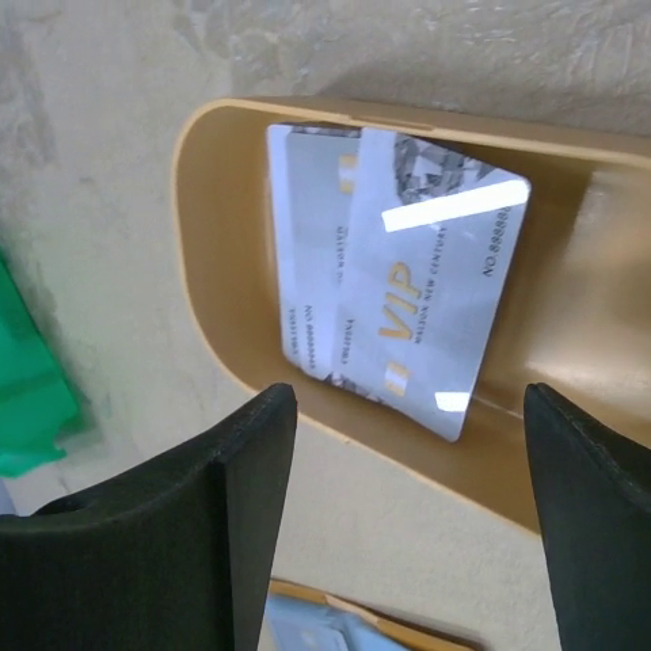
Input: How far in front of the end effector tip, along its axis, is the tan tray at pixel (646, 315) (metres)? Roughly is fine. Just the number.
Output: 0.02
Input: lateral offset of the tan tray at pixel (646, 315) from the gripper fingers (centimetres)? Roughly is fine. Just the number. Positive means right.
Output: 6
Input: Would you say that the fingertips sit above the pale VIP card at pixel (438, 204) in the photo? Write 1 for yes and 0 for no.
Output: 0
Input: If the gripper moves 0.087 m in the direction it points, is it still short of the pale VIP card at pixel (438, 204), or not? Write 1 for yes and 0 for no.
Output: 0
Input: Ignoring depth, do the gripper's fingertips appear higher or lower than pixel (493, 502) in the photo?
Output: higher
